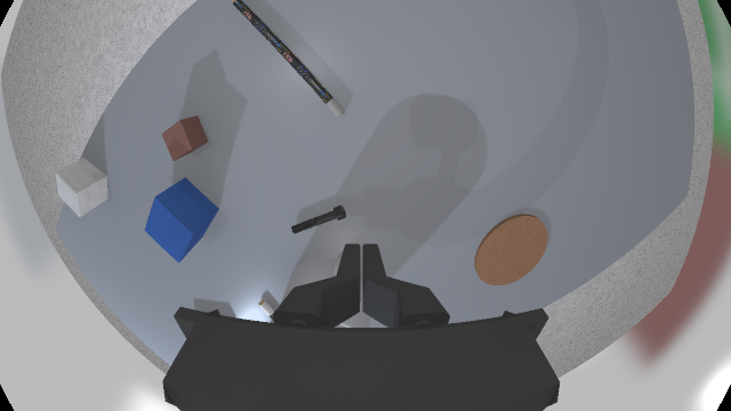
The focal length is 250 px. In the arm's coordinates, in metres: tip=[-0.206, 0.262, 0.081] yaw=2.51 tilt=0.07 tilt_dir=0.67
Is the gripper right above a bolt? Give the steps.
Bolt: at (320, 219)
Going straight down, the gripper lands at: (364, 181)
Offset right in the image ≈ -0.038 m
Offset up in the image ≈ -0.033 m
Image right, in the arm's axes = (cos(yaw), sin(yaw)) = (cos(2.51), sin(2.51)) = (-0.807, 0.590)
Image up, in the arm's axes = (-sin(yaw), cos(yaw)) = (-0.590, -0.807)
Move = offset right * image right + offset up * image up = -0.038 * (-0.807, 0.590) + (-0.033) * (-0.590, -0.807) = (0.050, 0.004) m
Target = tip + move = (-0.206, 0.262) + (0.050, 0.004) = (-0.156, 0.266) m
Length of the move = sqrt(0.050^2 + 0.004^2) = 0.050 m
Lined up (within 0.02 m)? 0.050 >= 0.02, so no
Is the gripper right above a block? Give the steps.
Block: at (184, 137)
Going straight down, the gripper lands at: (364, 181)
Offset right in the image ≈ -0.149 m
Offset up in the image ≈ 0.052 m
Image right, in the arm's axes = (cos(yaw), sin(yaw)) = (cos(2.51), sin(2.51)) = (-0.807, 0.590)
Image up, in the arm's axes = (-sin(yaw), cos(yaw)) = (-0.590, -0.807)
Move = offset right * image right + offset up * image up = -0.149 * (-0.807, 0.590) + 0.052 * (-0.590, -0.807) = (0.090, -0.130) m
Target = tip + move = (-0.206, 0.262) + (0.090, -0.130) = (-0.116, 0.132) m
Length of the move = sqrt(0.090^2 + (-0.130)^2) = 0.158 m
Lined up (within 0.02 m)? 0.158 >= 0.02, so no
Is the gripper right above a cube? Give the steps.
Cube: at (179, 218)
Going straight down, the gripper lands at: (364, 181)
Offset right in the image ≈ -0.159 m
Offset up in the image ≈ -0.015 m
Image right, in the arm's axes = (cos(yaw), sin(yaw)) = (cos(2.51), sin(2.51)) = (-0.807, 0.590)
Image up, in the arm's axes = (-sin(yaw), cos(yaw)) = (-0.590, -0.807)
Move = offset right * image right + offset up * image up = -0.159 * (-0.807, 0.590) + (-0.015) * (-0.590, -0.807) = (0.137, -0.082) m
Target = tip + move = (-0.206, 0.262) + (0.137, -0.082) = (-0.069, 0.180) m
Length of the move = sqrt(0.137^2 + (-0.082)^2) = 0.160 m
Lined up (within 0.02 m)? 0.160 >= 0.02, so no
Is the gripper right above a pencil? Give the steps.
Pencil: at (289, 57)
Going straight down, the gripper lands at: (364, 181)
Offset right in the image ≈ -0.057 m
Offset up in the image ≈ 0.105 m
Image right, in the arm's axes = (cos(yaw), sin(yaw)) = (cos(2.51), sin(2.51)) = (-0.807, 0.590)
Image up, in the arm's axes = (-sin(yaw), cos(yaw)) = (-0.590, -0.807)
Move = offset right * image right + offset up * image up = -0.057 * (-0.807, 0.590) + 0.105 * (-0.590, -0.807) = (-0.016, -0.118) m
Target = tip + move = (-0.206, 0.262) + (-0.016, -0.118) = (-0.222, 0.144) m
Length of the move = sqrt((-0.016)^2 + (-0.118)^2) = 0.119 m
Lined up (within 0.02 m)? 0.119 >= 0.02, so no
